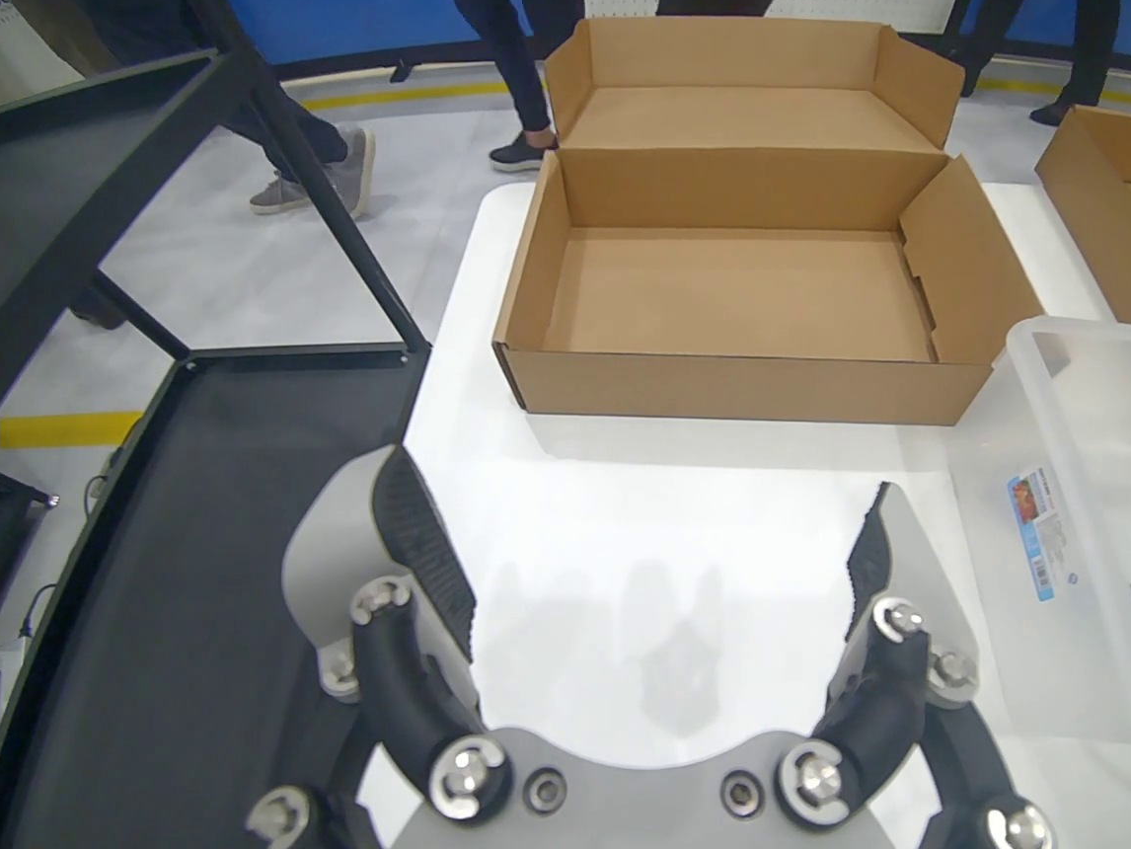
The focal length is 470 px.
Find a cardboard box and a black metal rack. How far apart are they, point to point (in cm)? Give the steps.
Cardboard box: at (780, 286), depth ~ 37.3 cm
Black metal rack: at (161, 702), depth ~ 41.9 cm
Offset across the image ~ 67.7 cm
Depth offset = 41.9 - 37.3 = 4.6 cm
Straight-line distance = sqrt(offset across the image**2 + depth offset**2) = sqrt(67.7**2 + 4.6**2) = 67.9 cm
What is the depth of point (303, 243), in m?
1.371
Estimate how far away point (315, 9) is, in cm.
160.2
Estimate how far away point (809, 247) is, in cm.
39.5
